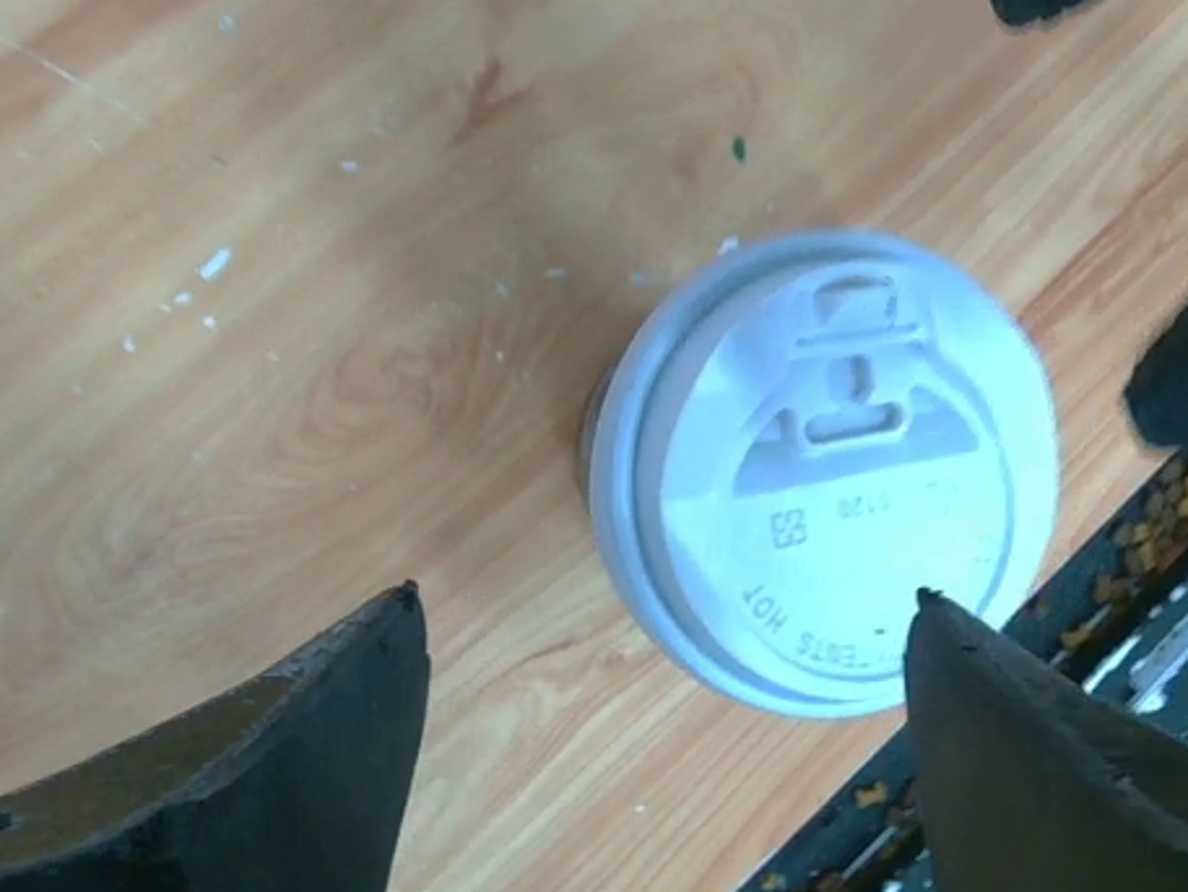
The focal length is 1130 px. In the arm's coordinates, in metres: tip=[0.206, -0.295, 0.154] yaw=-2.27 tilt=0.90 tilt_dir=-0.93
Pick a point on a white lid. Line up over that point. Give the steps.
White lid: at (820, 461)
Where the gripper would land: (510, 537)
Gap right in the picture ≈ 0.040 m
Gap up in the picture ≈ 0.021 m
Picture right, in the arm's axes = (cos(yaw), sin(yaw)) = (cos(-2.27), sin(-2.27)) = (-0.644, -0.765)
Picture up, in the arm's axes = (-sin(yaw), cos(yaw)) = (0.765, -0.644)
Move = gap right × picture right + gap up × picture up = 0.040 × (-0.644, -0.765) + 0.021 × (0.765, -0.644) = (-0.010, -0.044) m
Target = tip + move = (0.206, -0.295) + (-0.010, -0.044) = (0.196, -0.339) m
Distance to move = √((-0.010)² + (-0.044)²) = 0.045 m
Lined up before moving (within 0.02 m)? 0.045 ≥ 0.02, so no
